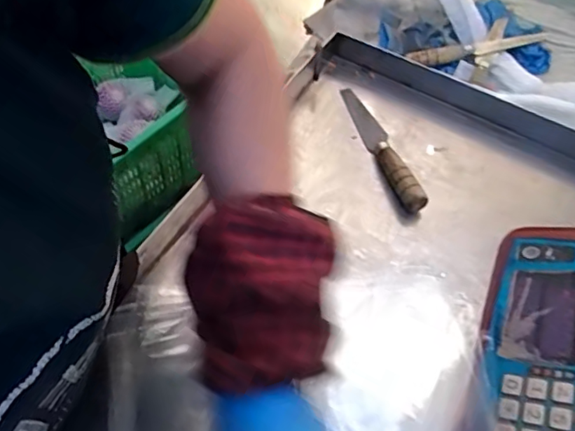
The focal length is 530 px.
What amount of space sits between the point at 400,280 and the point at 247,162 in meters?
0.27

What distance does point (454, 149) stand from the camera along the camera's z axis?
0.65m

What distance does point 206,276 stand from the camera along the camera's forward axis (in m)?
0.32

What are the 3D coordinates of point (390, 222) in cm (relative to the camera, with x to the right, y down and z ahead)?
(11.4, 0.8, 58.6)

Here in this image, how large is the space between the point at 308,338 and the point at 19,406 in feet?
0.52

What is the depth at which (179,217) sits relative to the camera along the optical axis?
1.886 ft

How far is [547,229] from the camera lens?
554 millimetres

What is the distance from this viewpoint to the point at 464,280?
548 millimetres

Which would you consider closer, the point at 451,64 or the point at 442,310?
the point at 442,310

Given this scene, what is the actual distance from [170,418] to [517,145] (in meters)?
0.52

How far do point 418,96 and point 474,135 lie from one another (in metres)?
0.09

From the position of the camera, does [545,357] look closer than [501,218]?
Yes

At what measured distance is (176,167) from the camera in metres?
1.16

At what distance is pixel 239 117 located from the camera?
32.3 centimetres

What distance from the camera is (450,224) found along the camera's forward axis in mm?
584

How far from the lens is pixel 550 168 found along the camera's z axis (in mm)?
657

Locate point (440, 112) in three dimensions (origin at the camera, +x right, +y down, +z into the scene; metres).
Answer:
(0.201, -0.135, 0.698)

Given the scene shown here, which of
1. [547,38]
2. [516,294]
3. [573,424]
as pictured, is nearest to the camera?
[573,424]

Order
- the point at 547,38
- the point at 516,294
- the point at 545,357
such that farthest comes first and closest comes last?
the point at 547,38 > the point at 516,294 > the point at 545,357

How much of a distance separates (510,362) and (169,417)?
0.31 meters

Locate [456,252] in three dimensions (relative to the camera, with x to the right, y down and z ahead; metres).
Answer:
(0.179, 0.039, 0.563)

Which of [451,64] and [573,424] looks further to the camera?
[451,64]

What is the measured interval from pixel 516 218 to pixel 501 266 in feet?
0.22
